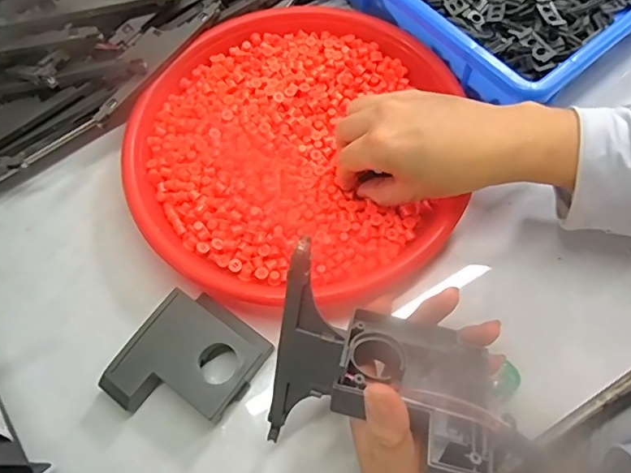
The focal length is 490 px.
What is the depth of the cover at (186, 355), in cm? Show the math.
Edges: (220, 304), (131, 413)
True size ~ 8.8 cm
Apparent size = sqrt((220 - 131)**2 + (413 - 304)**2) = 141 px
Depth = focal length * true size / apparent size = 490 * 8.8 / 141 = 30.6 cm
